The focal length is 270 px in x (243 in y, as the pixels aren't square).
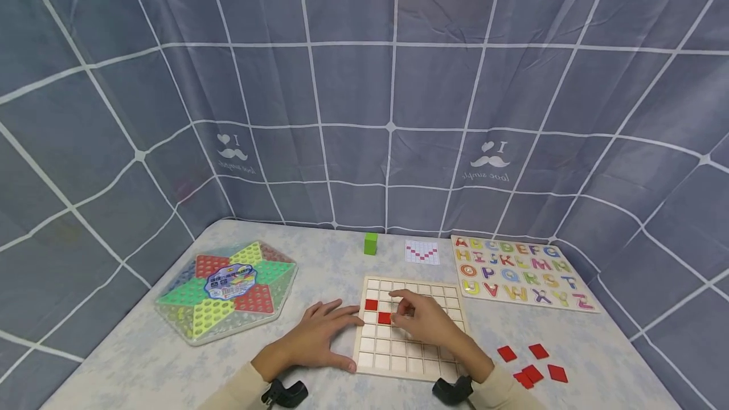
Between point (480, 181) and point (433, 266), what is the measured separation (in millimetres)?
261

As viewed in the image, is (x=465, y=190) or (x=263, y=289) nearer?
(x=263, y=289)

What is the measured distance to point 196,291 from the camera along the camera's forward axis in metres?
0.573

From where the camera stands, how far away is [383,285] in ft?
2.035

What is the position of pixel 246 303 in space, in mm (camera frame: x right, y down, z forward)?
(-252, 227, 556)

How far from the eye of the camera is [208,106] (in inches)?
23.63

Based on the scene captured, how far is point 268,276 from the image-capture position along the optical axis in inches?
24.22

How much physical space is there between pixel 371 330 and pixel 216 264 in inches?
15.79

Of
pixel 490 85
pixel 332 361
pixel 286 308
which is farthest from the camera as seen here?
pixel 286 308

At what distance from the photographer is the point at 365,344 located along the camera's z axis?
501 mm

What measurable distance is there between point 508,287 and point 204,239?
2.576ft

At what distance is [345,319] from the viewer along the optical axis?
51.4 centimetres

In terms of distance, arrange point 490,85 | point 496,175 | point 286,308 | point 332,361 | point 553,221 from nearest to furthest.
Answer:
1. point 332,361
2. point 490,85
3. point 286,308
4. point 496,175
5. point 553,221

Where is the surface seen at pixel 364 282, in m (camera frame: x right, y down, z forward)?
(-0.007, 0.202, 0.623)

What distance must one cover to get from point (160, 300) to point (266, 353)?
30.0cm

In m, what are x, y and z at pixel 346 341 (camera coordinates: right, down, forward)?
(-0.041, 0.287, 0.507)

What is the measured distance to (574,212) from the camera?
2.233 ft

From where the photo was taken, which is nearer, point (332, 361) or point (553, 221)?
point (332, 361)

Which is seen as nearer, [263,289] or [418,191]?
[263,289]

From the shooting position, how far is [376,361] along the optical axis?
18.88 inches

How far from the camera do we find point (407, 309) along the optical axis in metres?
0.550

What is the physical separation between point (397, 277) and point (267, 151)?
45.0 centimetres

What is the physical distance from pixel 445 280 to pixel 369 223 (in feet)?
0.865
